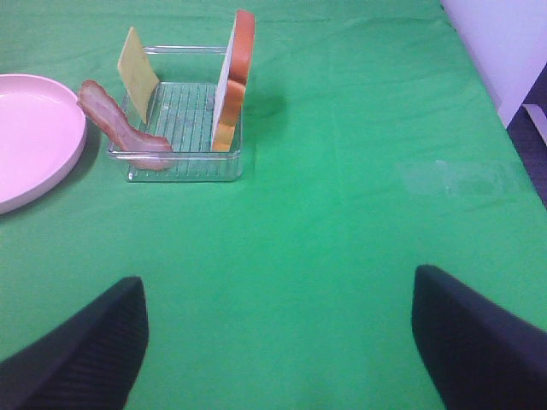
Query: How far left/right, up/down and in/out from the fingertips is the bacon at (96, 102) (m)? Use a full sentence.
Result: Expressed in the hand's own frame, the displacement to the bacon at (96, 102) is 0.166 m left, 0.002 m up and 0.323 m forward.
